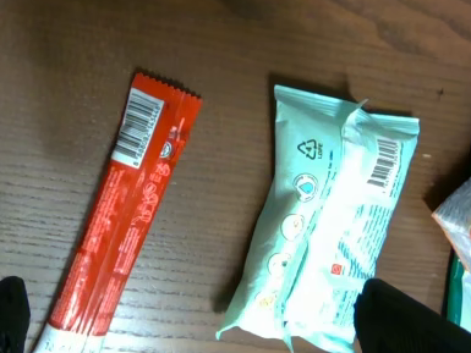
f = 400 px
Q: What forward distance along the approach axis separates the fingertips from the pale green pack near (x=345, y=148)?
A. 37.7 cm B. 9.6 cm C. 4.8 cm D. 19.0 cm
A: B
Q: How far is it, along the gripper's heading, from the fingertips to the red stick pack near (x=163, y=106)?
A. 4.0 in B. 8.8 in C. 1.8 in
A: A
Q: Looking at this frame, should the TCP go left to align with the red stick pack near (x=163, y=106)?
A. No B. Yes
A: B
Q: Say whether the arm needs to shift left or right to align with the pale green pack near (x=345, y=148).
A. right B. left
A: A
